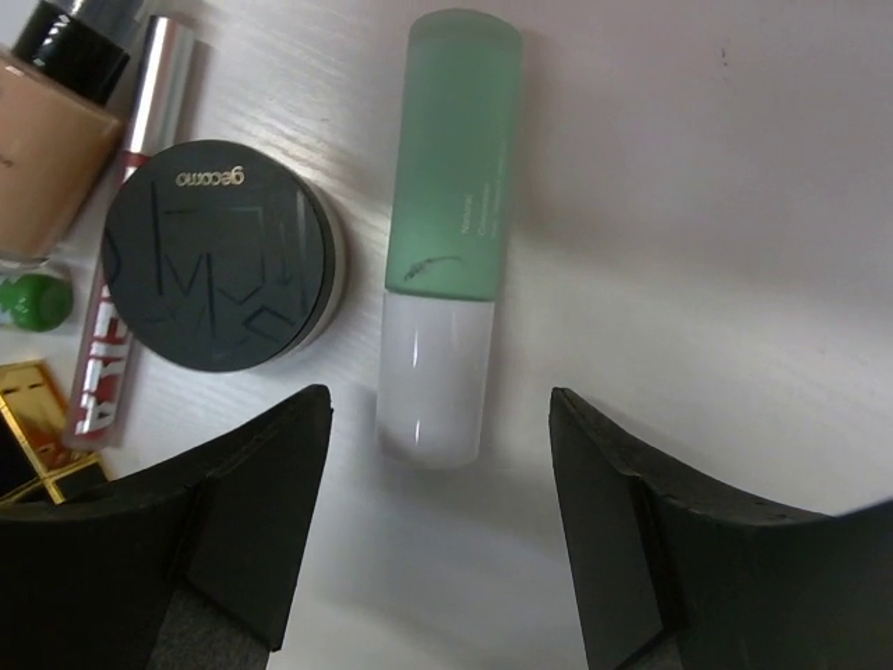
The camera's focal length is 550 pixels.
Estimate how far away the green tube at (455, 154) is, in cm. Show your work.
True size ~ 2.9 cm
Edges: (401, 149), (511, 160)
Size in pixels = sqrt((511 - 401)**2 + (160 - 149)**2) = 111 px
Depth = focal length * true size / size in pixels = 550 * 2.9 / 111 = 14.4 cm
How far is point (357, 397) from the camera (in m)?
0.171
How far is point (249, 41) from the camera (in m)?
0.165
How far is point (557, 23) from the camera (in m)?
0.160
